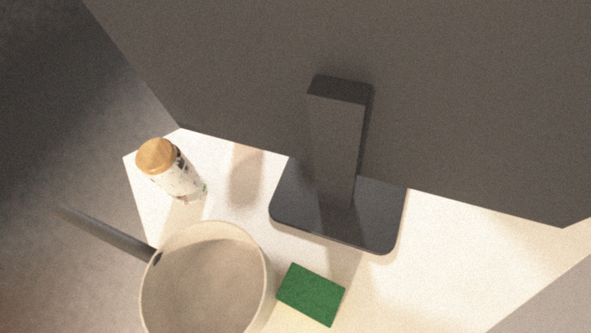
**Question:** How far is the pot near (195, 276) from where the picture was taken?
1. 69.7 cm
2. 47.1 cm
**Answer:** 2. 47.1 cm

**Question:** What's the depth of the jar near (171, 170) in this frame?
1. 43.8 cm
2. 24.6 cm
**Answer:** 1. 43.8 cm

**Question:** Based on this photo, what's the distance between the pot near (195, 276) and the jar near (171, 170)?
1. 65.3 cm
2. 17.7 cm
3. 42.3 cm
4. 27.4 cm
**Answer:** 2. 17.7 cm

**Question:** Tell me the distance between the camera and the point at (472, 110).
1. 13.6 cm
2. 25.0 cm
**Answer:** 2. 25.0 cm

**Question:** The sponge near (311, 294): less than 20 cm from camera?
1. Yes
2. No
**Answer:** 2. No

**Question:** I need the actual distance from the monitor near (430, 107) to the sponge near (311, 294), not the on-screen one.
1. 29.3 cm
2. 48.9 cm
**Answer:** 1. 29.3 cm

